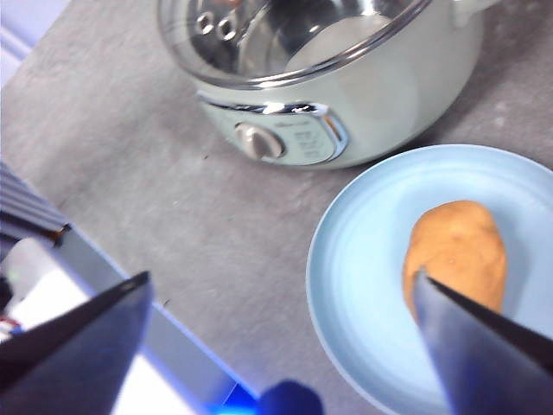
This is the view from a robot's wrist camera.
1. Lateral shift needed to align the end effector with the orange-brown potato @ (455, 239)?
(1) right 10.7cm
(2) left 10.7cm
(1) right 10.7cm
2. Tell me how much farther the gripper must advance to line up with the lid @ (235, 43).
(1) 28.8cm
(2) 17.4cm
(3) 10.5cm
(1) 28.8cm
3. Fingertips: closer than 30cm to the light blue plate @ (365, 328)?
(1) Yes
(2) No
(1) Yes
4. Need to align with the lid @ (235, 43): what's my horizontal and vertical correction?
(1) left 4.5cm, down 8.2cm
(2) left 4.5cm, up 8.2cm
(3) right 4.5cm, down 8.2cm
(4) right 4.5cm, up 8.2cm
(2) left 4.5cm, up 8.2cm
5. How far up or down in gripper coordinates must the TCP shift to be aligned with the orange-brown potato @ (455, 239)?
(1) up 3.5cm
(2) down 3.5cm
(2) down 3.5cm
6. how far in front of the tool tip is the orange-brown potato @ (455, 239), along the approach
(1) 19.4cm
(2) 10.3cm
(2) 10.3cm
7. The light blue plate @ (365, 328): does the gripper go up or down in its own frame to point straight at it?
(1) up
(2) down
(2) down
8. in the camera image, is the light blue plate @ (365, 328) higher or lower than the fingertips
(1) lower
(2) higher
(1) lower
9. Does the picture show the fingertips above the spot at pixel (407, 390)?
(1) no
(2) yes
(2) yes
